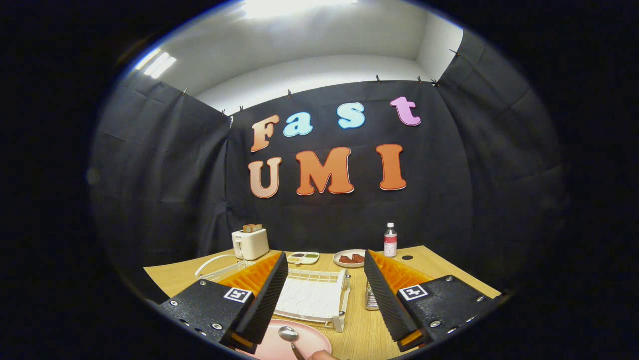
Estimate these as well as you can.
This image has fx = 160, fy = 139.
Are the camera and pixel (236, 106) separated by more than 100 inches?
no
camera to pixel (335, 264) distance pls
about 24.7 inches
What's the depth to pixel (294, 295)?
about 14.0 inches
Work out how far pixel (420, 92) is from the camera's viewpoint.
about 32.0 inches
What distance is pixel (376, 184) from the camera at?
about 33.4 inches
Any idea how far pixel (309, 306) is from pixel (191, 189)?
about 41.0 inches
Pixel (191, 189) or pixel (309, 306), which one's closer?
pixel (309, 306)
